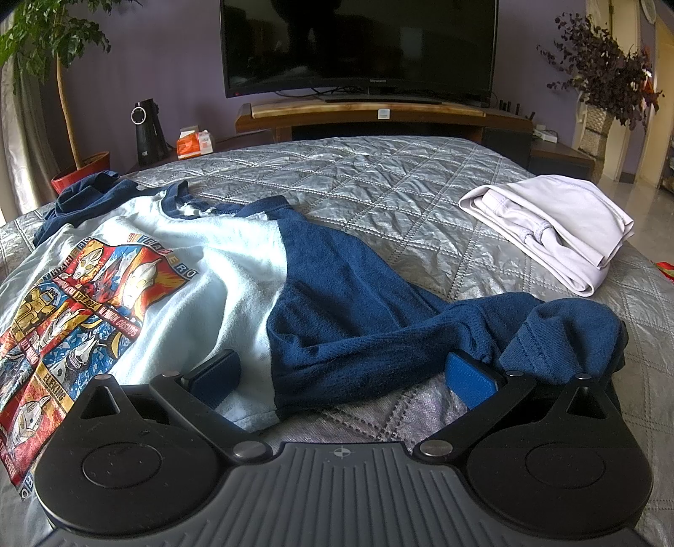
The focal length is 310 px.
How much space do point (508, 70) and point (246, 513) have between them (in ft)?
5.992

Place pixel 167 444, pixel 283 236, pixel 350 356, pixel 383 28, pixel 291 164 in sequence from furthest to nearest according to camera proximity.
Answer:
pixel 383 28, pixel 291 164, pixel 283 236, pixel 350 356, pixel 167 444

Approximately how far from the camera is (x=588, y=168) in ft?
3.870

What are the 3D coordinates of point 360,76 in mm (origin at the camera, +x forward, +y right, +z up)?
(902, 54, 730)

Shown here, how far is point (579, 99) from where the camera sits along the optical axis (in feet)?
4.024

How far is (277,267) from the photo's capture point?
0.195 meters

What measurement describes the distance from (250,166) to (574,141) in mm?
1923

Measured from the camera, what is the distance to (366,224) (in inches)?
10.05

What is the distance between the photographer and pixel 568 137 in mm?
1406

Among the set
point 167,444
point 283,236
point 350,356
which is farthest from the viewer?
point 283,236

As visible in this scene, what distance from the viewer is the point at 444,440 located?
2.37 inches

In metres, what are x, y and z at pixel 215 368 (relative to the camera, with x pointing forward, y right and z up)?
(0.107, -0.048, -0.030)

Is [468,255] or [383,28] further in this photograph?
[383,28]

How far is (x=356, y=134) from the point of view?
919 millimetres

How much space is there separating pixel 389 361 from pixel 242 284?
0.096 m

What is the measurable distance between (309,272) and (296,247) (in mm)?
22

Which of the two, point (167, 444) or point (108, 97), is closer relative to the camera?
point (167, 444)

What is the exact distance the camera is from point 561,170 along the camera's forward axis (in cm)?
116.3

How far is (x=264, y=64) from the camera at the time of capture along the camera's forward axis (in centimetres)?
79.8

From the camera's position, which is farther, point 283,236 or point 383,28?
point 383,28

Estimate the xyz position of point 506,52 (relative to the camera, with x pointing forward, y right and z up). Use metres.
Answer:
(1.097, 0.822, 1.202)

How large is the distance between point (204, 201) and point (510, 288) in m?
0.293

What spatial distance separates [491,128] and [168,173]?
42.91 inches
